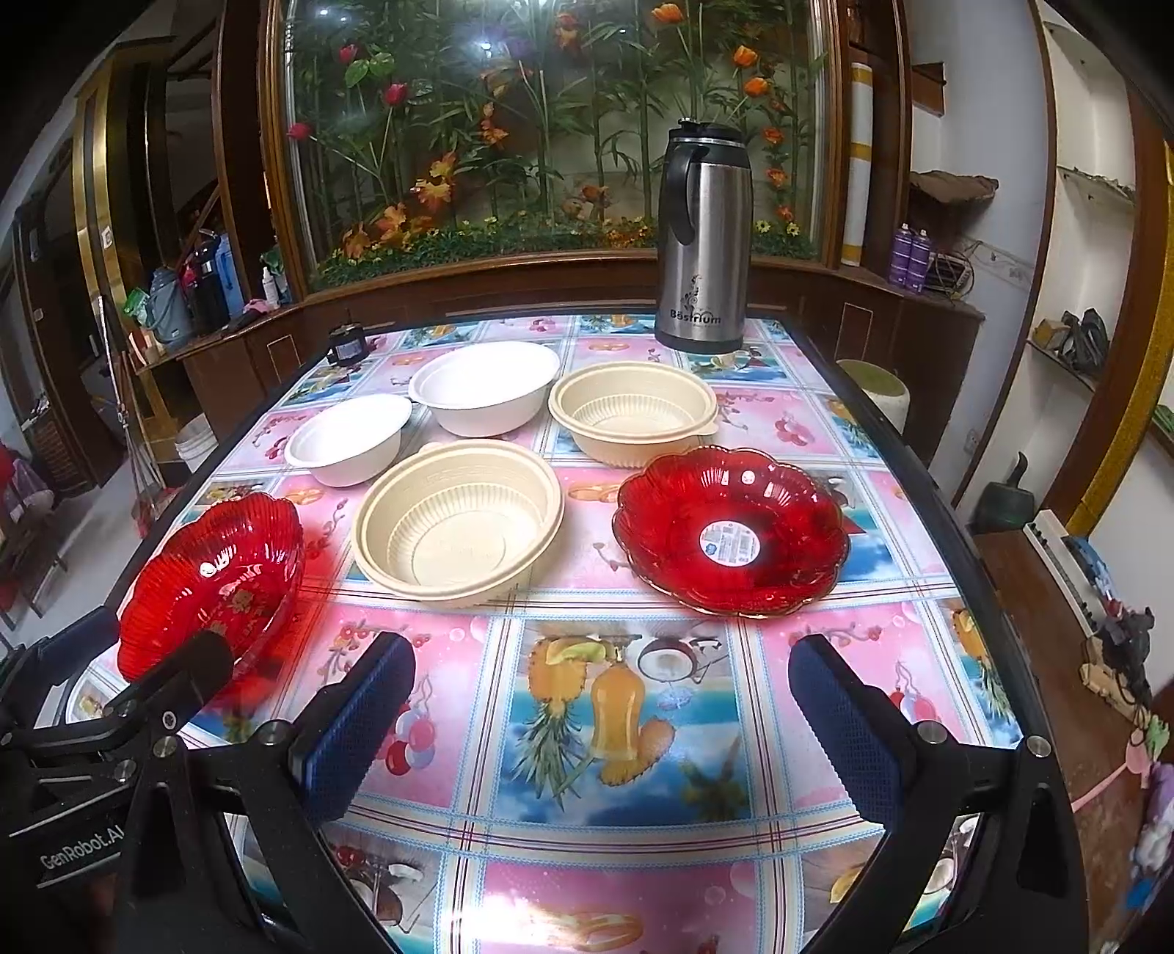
Prompt: As seen in the photo, which lies farther from the camera: the big beige bowl at (459,517) or the smaller beige bowl at (630,410)?
Response: the smaller beige bowl

Prompt: Which object, the steel thermos jug at (700,235) or the large red scalloped plate at (217,569), has more distance to the camera?
Response: the steel thermos jug

Prompt: Does a 60 mm opening suffice to grasp the sticker at (729,531) across its width?
Response: yep

Prompt: Which of these is closer to the viewer: the sticker at (729,531) or the colourful fruit-print cloth at (608,704)?
Response: the colourful fruit-print cloth

